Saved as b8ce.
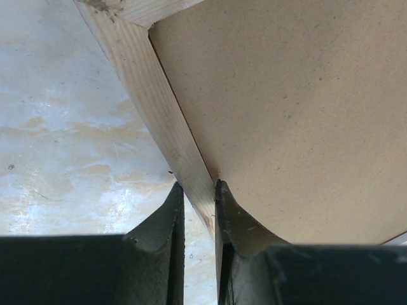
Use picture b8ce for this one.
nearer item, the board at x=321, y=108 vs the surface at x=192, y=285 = The board at x=321, y=108
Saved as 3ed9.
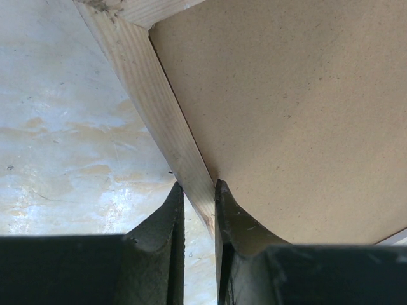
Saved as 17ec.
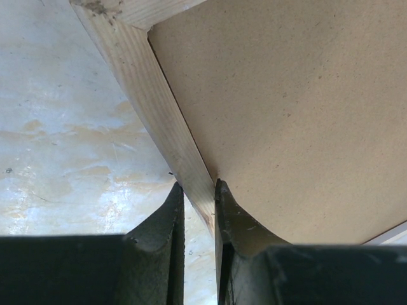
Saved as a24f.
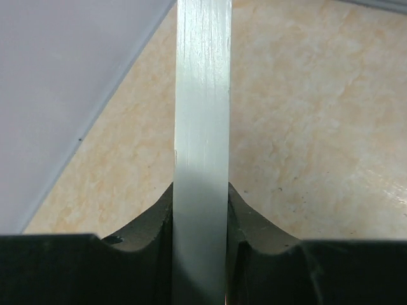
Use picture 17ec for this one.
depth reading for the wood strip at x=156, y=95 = 117 mm
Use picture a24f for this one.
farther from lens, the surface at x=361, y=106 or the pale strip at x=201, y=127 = The surface at x=361, y=106
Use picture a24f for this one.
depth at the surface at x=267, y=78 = 502 mm
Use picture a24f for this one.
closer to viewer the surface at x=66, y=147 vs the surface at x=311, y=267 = The surface at x=311, y=267
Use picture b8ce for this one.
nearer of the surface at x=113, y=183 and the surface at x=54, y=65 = The surface at x=54, y=65
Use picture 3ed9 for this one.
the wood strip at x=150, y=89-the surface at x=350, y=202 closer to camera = The wood strip at x=150, y=89
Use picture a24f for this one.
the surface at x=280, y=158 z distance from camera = 453 mm
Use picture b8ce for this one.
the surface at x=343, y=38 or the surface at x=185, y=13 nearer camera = The surface at x=185, y=13
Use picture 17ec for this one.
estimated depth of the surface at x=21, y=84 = 98 mm
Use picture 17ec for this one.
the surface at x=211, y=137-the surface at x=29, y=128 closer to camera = The surface at x=29, y=128
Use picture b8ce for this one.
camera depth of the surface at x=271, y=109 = 145 mm
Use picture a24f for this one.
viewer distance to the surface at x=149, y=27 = 656 mm
